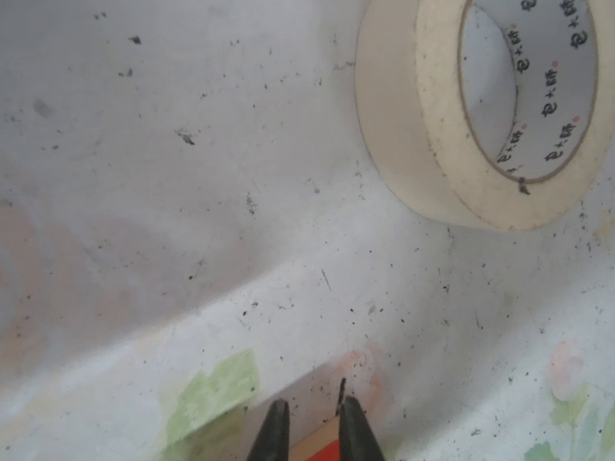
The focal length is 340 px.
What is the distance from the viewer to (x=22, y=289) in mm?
105

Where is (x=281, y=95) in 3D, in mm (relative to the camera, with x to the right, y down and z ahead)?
(-10, -47, 128)

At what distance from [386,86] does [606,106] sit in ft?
0.35

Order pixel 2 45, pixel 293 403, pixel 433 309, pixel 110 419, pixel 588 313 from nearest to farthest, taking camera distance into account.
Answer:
pixel 2 45 < pixel 110 419 < pixel 293 403 < pixel 433 309 < pixel 588 313

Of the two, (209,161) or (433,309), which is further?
(433,309)

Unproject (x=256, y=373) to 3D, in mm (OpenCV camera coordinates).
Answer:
(-20, 53, 137)

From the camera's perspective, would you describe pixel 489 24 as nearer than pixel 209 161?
No

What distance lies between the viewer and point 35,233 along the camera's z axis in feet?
0.34

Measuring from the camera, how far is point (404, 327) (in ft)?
0.54

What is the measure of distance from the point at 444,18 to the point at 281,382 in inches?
5.41

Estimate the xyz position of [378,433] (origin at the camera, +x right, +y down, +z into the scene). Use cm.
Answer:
(3.4, 9.0, 16.4)

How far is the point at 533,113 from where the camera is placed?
16.6 cm

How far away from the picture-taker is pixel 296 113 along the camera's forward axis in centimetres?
13.1

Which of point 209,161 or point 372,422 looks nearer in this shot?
point 209,161

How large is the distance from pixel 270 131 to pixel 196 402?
9.8cm

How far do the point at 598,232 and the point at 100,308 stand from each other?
0.28 metres

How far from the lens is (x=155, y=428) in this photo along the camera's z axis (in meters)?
0.12

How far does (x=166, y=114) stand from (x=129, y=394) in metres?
0.09

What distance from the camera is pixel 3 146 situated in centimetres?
9.9

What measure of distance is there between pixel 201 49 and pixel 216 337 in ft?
0.31

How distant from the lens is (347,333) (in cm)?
15.1

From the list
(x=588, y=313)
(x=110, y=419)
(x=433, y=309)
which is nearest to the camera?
(x=110, y=419)

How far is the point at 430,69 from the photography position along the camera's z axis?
109 mm
